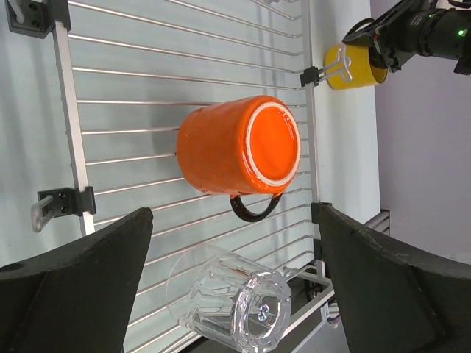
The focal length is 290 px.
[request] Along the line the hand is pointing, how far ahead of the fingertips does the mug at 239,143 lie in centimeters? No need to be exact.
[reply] 8 centimeters
